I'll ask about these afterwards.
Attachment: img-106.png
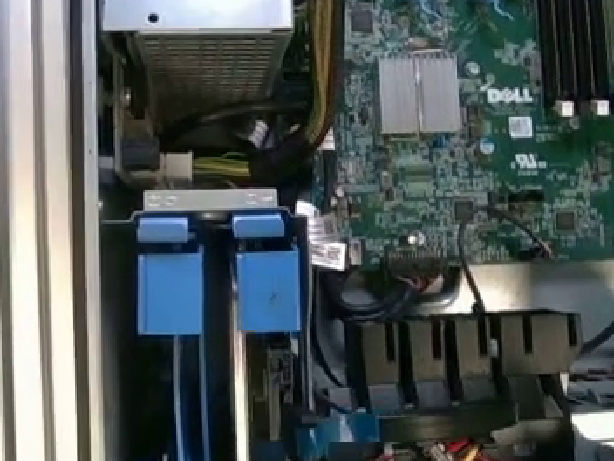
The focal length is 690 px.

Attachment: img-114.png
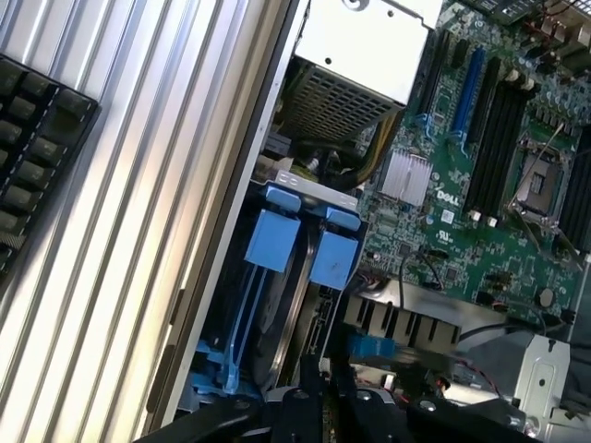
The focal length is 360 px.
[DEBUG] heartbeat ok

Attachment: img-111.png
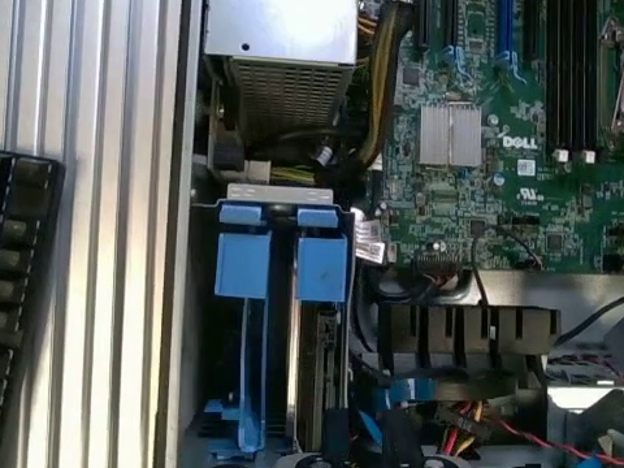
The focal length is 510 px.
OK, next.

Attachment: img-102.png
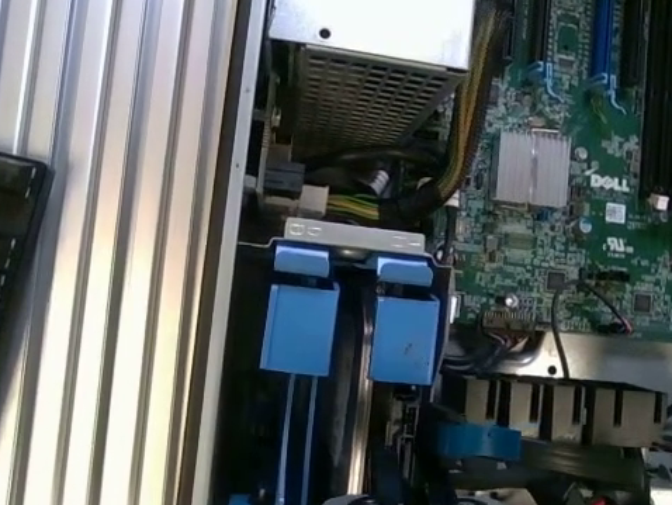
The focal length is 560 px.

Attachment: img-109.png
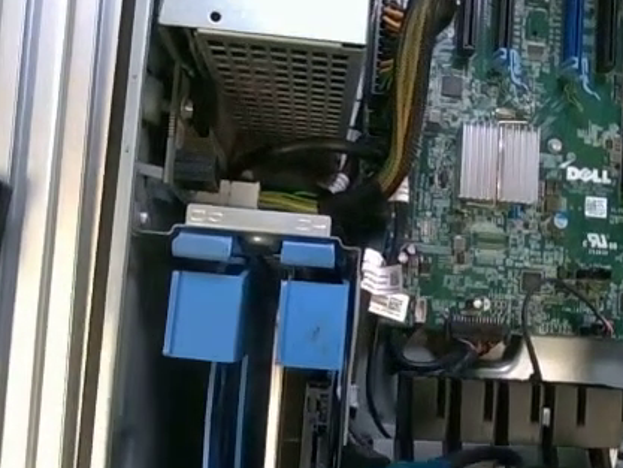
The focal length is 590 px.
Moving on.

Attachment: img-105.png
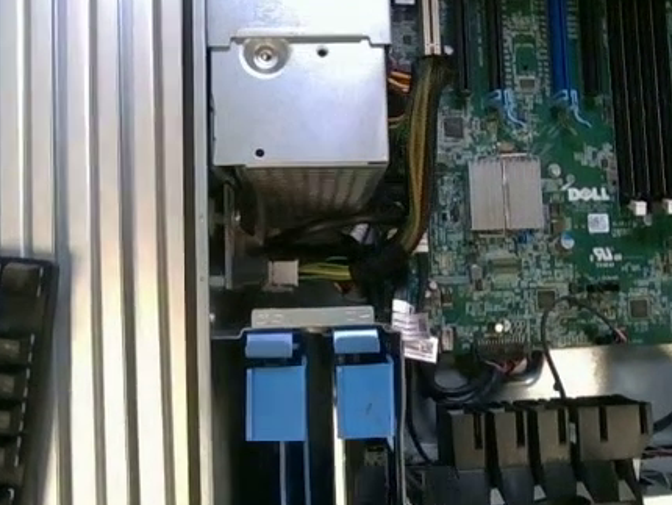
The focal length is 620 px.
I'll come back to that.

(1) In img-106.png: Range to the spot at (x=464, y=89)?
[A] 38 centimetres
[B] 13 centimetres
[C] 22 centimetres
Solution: A
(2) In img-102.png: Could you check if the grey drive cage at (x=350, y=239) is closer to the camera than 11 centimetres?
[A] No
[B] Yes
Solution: A
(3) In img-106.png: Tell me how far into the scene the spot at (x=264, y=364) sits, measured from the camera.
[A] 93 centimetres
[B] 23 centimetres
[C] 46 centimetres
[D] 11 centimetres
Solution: B
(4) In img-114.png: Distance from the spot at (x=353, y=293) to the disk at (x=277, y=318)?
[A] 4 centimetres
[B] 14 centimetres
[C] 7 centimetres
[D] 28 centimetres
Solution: B
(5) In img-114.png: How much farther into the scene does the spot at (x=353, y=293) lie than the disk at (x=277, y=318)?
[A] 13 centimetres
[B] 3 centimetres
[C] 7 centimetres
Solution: A
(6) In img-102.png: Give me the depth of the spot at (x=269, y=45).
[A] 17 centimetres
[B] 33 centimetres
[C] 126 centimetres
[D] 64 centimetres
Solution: A
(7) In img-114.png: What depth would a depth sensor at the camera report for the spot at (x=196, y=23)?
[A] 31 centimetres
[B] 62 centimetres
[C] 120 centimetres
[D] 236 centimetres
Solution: A
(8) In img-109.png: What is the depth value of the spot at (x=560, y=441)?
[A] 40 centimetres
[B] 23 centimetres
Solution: B
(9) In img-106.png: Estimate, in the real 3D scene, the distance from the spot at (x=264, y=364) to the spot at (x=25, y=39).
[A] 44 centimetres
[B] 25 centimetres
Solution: B
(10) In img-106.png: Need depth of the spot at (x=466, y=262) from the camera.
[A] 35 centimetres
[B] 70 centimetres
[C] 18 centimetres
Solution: A
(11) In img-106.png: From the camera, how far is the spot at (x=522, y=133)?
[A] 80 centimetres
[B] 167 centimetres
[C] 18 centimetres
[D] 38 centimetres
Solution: D
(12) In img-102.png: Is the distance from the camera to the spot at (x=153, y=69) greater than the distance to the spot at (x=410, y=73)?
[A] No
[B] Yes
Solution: B
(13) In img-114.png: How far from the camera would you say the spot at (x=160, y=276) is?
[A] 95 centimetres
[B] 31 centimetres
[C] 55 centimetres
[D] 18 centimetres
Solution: B
